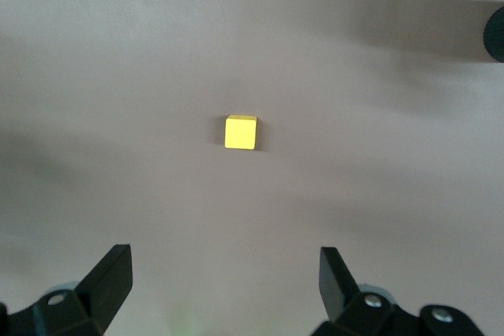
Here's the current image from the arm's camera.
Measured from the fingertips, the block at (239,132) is 375 millimeters away.
